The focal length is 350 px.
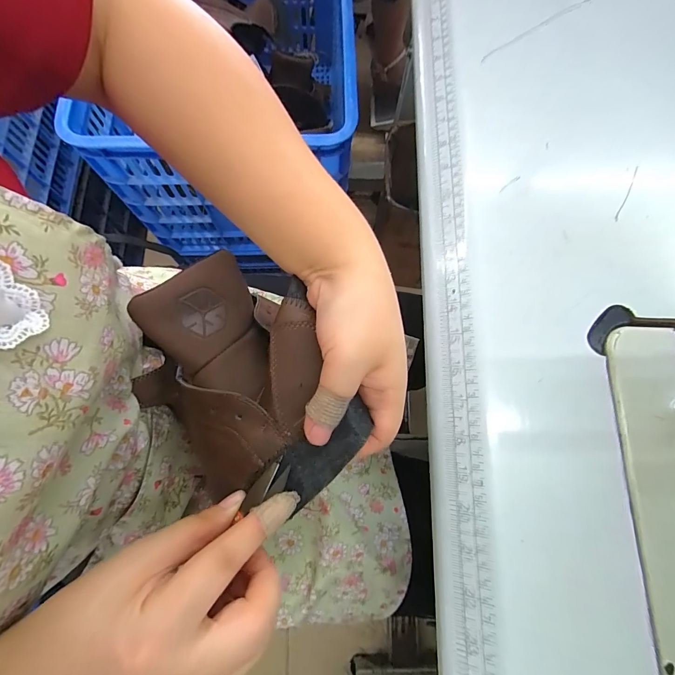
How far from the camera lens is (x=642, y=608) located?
217 millimetres

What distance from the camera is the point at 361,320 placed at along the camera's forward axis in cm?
19.1

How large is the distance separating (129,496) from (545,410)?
1.094 feet

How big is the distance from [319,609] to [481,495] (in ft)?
0.778

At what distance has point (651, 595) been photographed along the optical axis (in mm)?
220

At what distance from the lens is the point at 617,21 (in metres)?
0.528

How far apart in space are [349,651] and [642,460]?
882mm

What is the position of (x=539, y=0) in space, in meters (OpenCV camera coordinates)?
(0.293, -0.487, 0.500)

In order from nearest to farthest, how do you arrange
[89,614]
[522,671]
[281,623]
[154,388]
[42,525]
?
1. [89,614]
2. [42,525]
3. [522,671]
4. [154,388]
5. [281,623]

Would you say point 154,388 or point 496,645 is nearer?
point 496,645

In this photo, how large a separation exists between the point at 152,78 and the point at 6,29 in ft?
0.190

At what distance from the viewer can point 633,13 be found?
20.30 inches

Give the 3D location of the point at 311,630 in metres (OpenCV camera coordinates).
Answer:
(-0.064, 0.714, 0.844)

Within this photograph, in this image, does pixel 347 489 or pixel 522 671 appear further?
pixel 347 489

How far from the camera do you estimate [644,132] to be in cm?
67.9

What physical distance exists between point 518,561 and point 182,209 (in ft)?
2.187

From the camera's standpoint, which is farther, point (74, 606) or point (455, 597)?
point (455, 597)

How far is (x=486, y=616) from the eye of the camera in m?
0.221

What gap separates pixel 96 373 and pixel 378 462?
330 millimetres

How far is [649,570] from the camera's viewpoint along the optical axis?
0.732ft

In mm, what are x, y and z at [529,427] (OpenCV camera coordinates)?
(137, 64, 247)

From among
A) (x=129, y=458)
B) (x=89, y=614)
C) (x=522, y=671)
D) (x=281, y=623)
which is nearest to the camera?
(x=89, y=614)

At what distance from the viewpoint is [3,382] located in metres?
0.163
